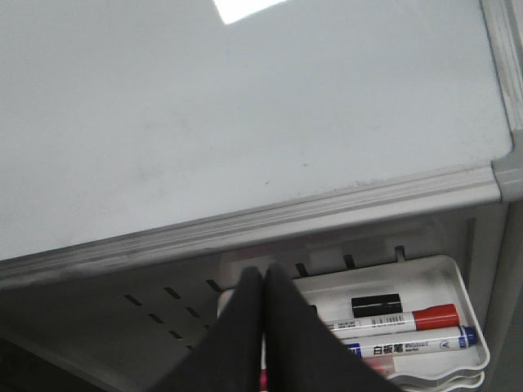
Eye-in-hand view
Left/right offset of the marker near x=454, y=338 with respect to the end effector? Use a full sentence. For the fingers to line up with the marker near x=454, y=338, the hand should shift 13.9cm to the right.
How far should the fingers shift up or down, in the wrist frame, to be in line with the marker near x=454, y=338? Use a full sentence. Measured in the wrist cam image, the marker near x=454, y=338's vertical distance from the end effector's aim line is 13.4cm down.
What's the forward offset of the marker near x=454, y=338 from the fingertips along the tool axis? Use a full sentence. Looking down the gripper's axis, the fingertips are behind the marker near x=454, y=338 by 13.4cm.
